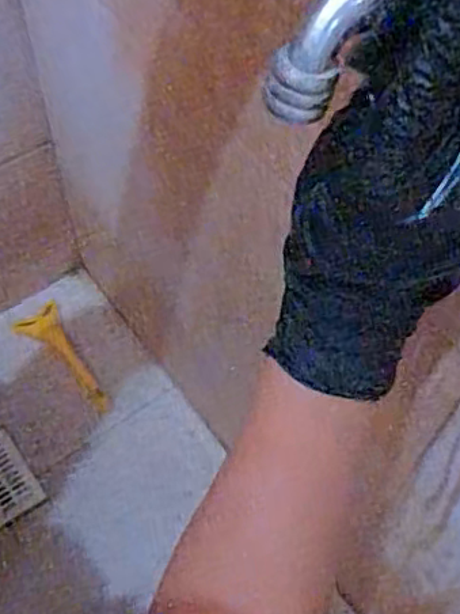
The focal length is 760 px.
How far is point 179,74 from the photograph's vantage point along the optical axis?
0.76 m

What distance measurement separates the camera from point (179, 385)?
0.85 metres

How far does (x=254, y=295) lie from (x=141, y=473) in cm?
23.0

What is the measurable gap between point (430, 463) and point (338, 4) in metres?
0.31

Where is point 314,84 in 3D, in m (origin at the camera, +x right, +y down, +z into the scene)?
(0.026, -0.070, 0.245)

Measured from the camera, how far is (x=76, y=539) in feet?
2.53

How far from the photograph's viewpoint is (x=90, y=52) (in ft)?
2.31

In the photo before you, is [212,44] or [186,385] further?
[186,385]

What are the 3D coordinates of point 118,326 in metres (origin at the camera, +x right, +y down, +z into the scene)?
(-0.129, 0.023, 0.882)

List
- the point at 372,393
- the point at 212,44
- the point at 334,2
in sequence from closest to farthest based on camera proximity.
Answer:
the point at 334,2 < the point at 372,393 < the point at 212,44

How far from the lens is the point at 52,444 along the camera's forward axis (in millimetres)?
835

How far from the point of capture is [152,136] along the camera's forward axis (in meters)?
0.81

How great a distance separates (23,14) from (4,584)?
528 mm

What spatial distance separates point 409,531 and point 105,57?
1.621 feet

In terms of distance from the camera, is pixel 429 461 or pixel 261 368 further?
pixel 261 368

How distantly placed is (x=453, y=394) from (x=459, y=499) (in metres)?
0.09

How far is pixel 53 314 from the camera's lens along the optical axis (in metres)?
0.89

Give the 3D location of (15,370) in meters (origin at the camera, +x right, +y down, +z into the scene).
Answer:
(-0.246, 0.073, 0.871)

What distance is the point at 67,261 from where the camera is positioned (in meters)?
0.88

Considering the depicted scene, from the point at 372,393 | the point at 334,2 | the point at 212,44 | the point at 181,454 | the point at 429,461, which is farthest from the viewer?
the point at 181,454

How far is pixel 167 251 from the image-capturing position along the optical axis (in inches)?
34.52

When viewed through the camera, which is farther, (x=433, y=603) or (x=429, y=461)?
(x=433, y=603)

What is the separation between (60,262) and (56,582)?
0.35m
